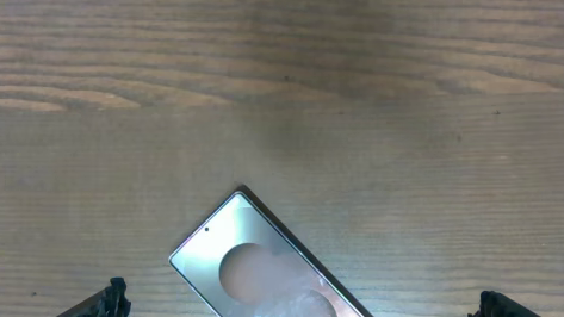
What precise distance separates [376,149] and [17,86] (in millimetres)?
294

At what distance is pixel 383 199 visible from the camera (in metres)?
0.30

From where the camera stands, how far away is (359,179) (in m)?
0.30

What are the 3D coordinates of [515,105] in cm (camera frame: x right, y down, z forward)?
(19.1, -4.4, 30.3)

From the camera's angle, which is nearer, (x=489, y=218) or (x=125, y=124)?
(x=489, y=218)

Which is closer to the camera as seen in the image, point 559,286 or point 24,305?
point 559,286

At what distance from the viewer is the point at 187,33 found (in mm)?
328

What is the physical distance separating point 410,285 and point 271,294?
0.11 m

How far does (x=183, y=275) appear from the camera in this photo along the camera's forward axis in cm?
29.8

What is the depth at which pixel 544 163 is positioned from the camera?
0.970ft

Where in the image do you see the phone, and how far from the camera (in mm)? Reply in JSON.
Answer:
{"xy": [274, 284], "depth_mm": 297}

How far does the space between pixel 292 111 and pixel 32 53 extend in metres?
0.22

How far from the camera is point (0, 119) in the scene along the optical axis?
1.076ft

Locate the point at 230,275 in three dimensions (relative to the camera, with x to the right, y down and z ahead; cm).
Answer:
(-3.9, 9.1, 29.9)

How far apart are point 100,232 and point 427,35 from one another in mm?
307

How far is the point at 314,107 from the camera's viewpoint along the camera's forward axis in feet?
1.03

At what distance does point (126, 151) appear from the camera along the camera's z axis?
0.32 metres
